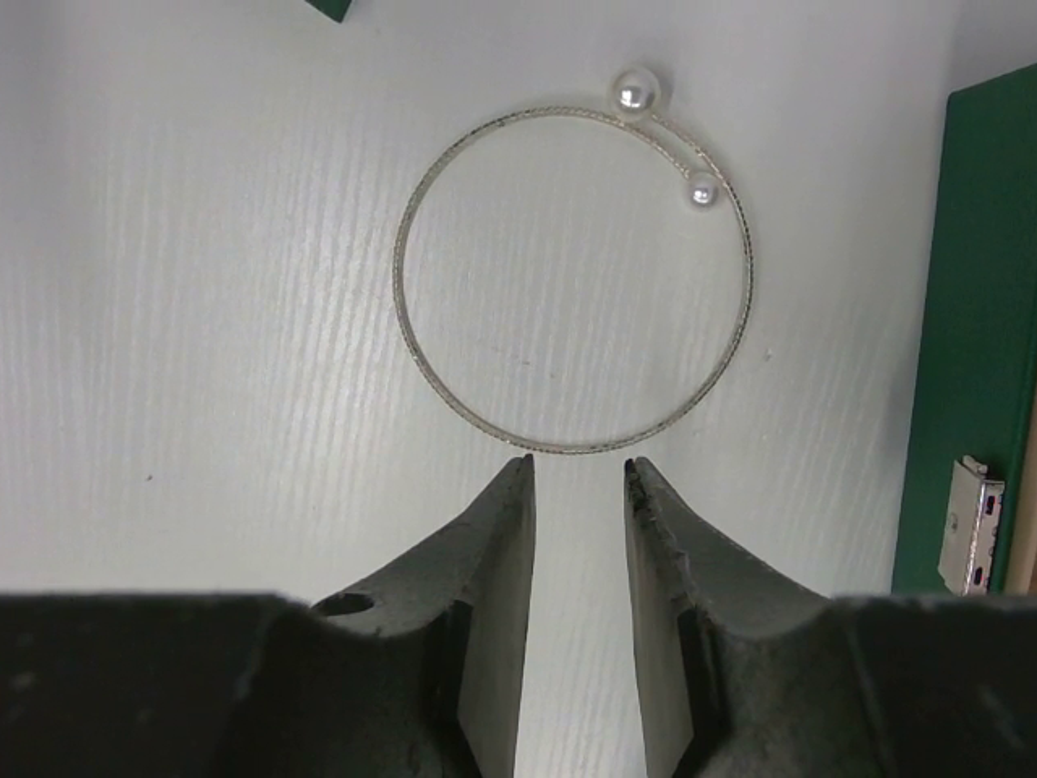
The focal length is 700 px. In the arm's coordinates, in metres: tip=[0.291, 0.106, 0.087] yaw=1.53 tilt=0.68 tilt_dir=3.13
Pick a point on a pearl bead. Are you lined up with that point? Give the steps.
Pearl bead: at (637, 96)
Spot straight below the gripper: (586, 391)
Gap right in the image ≈ 0.015 m
Gap up in the image ≈ 0.088 m
Image right, in the arm's axes = (cos(yaw), sin(yaw)) = (cos(1.53), sin(1.53)) = (0.041, 0.999)
Image up, in the arm's axes = (-sin(yaw), cos(yaw)) = (-0.999, 0.041)
Move = gap right × image right + gap up × image up = 0.015 × (0.041, 0.999) + 0.088 × (-0.999, 0.041) = (-0.087, 0.019) m
Goal = tip + move = (0.291, 0.106) + (-0.087, 0.019) = (0.204, 0.125) m
Distance to move = √((-0.087)² + 0.019²) = 0.089 m
Lined up (within 0.02 m)? 0.089 ≥ 0.02, so no
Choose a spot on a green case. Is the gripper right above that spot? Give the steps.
Green case: at (1015, 114)
Spot straight below the gripper: (586, 391)
Gap right in the image ≈ 0.105 m
Gap up in the image ≈ 0.077 m
Image right, in the arm's axes = (cos(yaw), sin(yaw)) = (cos(1.53), sin(1.53)) = (0.041, 0.999)
Image up, in the arm's axes = (-sin(yaw), cos(yaw)) = (-0.999, 0.041)
Move = gap right × image right + gap up × image up = 0.105 × (0.041, 0.999) + 0.077 × (-0.999, 0.041) = (-0.073, 0.108) m
Goal = tip + move = (0.291, 0.106) + (-0.073, 0.108) = (0.218, 0.214) m
Distance to move = √((-0.073)² + 0.108²) = 0.130 m
Lined up (within 0.02 m)? 0.130 ≥ 0.02, so no
